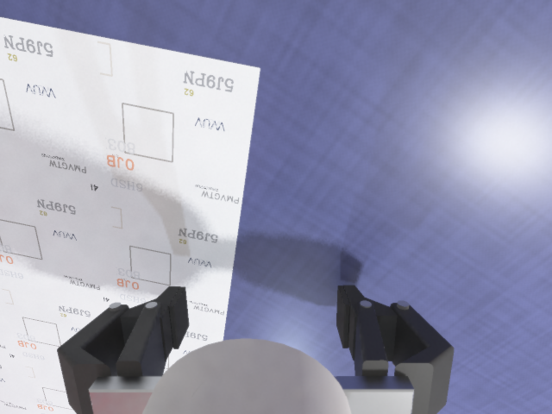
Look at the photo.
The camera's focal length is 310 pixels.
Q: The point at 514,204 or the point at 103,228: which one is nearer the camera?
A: The point at 514,204.
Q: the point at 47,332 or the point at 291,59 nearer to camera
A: The point at 291,59.
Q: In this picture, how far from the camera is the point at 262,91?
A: 11.9 cm.
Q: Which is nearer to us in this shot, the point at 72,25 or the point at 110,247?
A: The point at 72,25.
